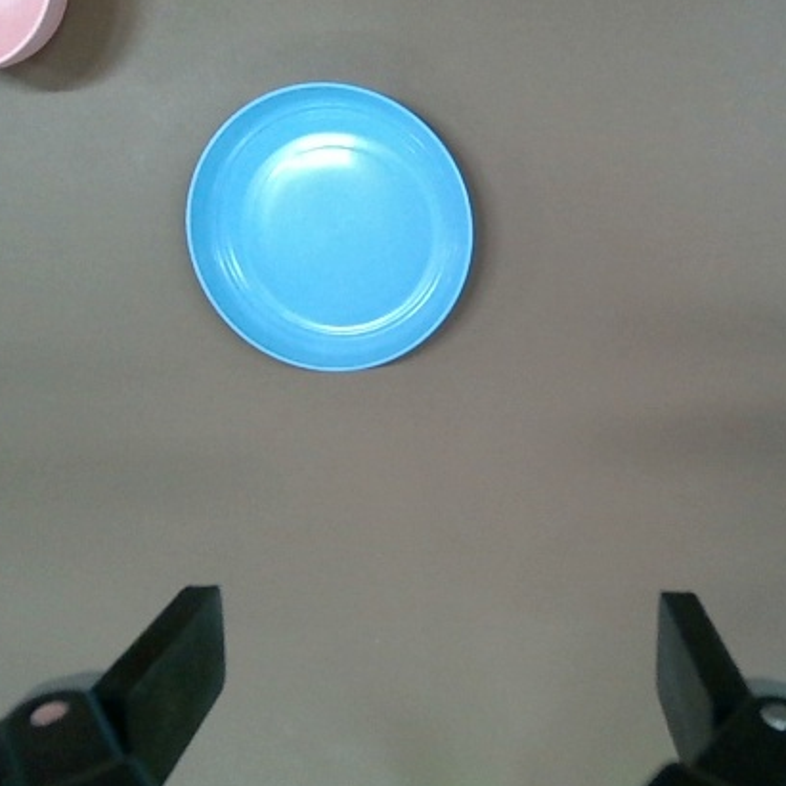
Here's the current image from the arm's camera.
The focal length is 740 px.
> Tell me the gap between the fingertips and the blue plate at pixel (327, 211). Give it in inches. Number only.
16.1
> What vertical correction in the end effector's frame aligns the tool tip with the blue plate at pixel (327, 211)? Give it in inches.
4.3 up
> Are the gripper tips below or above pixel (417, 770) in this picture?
above
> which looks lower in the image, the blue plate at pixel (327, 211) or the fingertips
the fingertips
